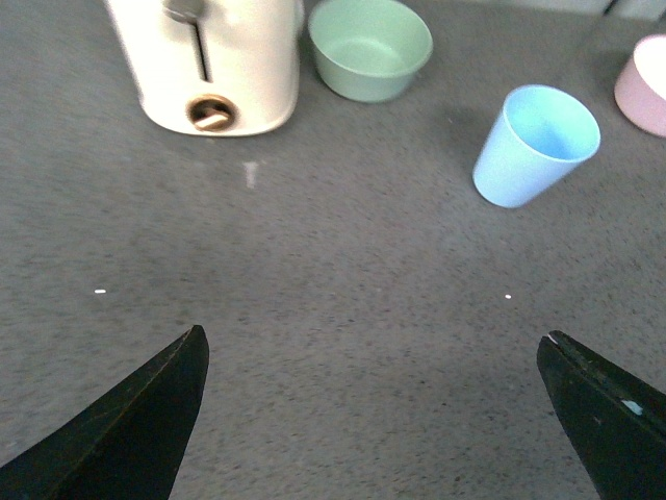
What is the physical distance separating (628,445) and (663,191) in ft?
1.468

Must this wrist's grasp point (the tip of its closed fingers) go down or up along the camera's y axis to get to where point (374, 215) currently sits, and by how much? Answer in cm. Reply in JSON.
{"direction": "up", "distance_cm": 5.6}

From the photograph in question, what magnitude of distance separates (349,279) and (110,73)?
307mm

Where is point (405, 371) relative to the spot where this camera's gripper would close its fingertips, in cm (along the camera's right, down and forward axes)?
(4.3, 6.1, 19.6)

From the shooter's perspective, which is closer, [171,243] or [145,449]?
[145,449]

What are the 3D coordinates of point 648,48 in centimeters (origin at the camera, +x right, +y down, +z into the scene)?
(35.4, -23.2, 46.2)

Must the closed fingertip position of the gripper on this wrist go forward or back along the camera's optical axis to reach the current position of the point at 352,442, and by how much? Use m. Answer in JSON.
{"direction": "forward", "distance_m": 0.170}

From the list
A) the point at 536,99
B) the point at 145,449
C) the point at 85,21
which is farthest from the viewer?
the point at 85,21

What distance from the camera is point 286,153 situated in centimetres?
37.7

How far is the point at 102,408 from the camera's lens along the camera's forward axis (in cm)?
7.1

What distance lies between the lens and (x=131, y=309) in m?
0.295

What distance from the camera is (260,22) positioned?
27.2 cm

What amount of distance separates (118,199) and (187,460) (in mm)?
208

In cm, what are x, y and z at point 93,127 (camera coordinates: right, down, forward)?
(-21.2, -11.3, 36.4)

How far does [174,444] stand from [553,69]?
55.7 cm

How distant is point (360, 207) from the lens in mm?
359

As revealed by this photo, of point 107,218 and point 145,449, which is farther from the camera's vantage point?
point 107,218

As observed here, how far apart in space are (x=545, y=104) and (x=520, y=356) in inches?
8.15

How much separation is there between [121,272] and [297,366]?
148 mm

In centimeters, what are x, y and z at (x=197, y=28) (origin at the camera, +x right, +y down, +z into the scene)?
(-8.6, -14.4, 26.1)

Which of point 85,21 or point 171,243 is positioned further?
point 85,21

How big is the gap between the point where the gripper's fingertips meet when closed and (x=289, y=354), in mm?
202

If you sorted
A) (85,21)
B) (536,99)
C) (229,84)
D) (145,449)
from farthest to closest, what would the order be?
(85,21)
(536,99)
(229,84)
(145,449)

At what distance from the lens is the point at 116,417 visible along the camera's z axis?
0.069m

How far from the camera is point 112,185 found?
340 mm

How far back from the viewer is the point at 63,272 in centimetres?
30.2

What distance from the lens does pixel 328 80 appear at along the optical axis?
40.6 cm
